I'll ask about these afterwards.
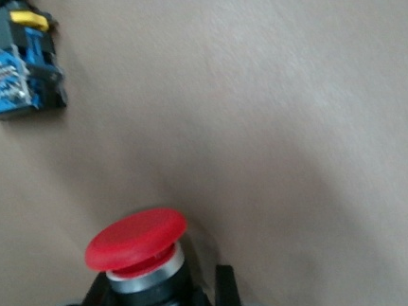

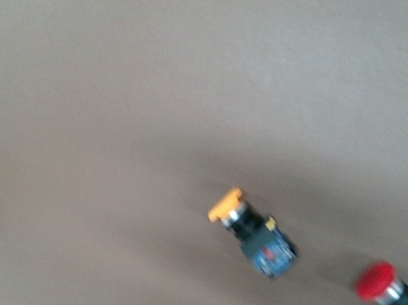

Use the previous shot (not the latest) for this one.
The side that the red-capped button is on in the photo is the left.
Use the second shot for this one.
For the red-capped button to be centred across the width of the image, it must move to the left.
